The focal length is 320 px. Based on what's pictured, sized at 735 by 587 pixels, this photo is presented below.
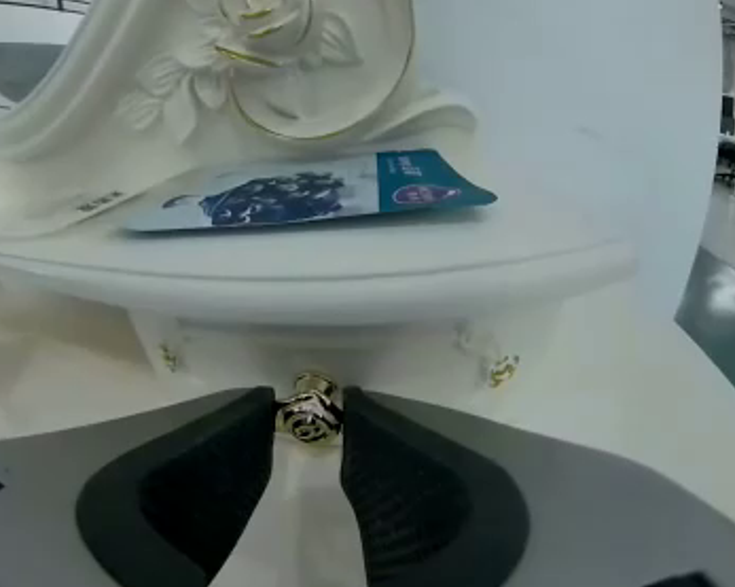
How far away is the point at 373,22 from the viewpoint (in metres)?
0.131

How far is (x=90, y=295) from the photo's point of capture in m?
0.091

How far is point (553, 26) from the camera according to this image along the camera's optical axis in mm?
168

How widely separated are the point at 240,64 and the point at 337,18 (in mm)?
61

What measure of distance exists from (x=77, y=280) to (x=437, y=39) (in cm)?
24.8

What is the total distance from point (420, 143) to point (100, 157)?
23.7 cm

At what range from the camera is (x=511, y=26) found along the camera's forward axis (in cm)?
16.9

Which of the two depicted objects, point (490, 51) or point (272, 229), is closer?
point (272, 229)

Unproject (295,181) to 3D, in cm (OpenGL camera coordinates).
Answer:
(-3.2, 5.1, -13.6)

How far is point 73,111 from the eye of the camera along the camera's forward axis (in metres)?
0.143

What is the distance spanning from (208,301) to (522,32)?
255 mm

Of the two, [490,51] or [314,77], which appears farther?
[490,51]

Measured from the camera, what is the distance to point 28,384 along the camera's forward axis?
0.144 m

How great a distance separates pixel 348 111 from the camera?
0.157 metres

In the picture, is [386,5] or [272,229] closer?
[272,229]

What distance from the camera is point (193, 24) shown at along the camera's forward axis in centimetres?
12.9

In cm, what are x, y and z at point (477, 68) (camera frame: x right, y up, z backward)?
(8.3, 14.9, -18.6)
